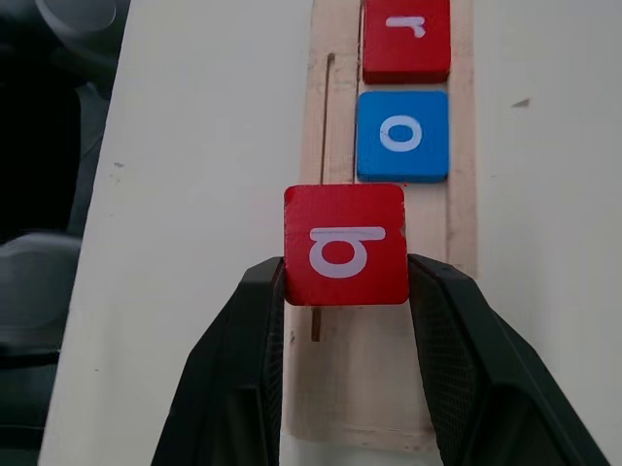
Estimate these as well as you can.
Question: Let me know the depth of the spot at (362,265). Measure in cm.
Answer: 9.8 centimeters

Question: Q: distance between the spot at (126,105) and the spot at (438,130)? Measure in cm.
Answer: 13.5 centimeters

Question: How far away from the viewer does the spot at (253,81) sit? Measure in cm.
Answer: 16.6 centimeters

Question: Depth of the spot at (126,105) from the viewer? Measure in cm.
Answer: 17.2 centimeters

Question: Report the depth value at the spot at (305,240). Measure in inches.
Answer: 3.9 inches

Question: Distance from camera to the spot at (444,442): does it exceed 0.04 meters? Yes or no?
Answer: yes

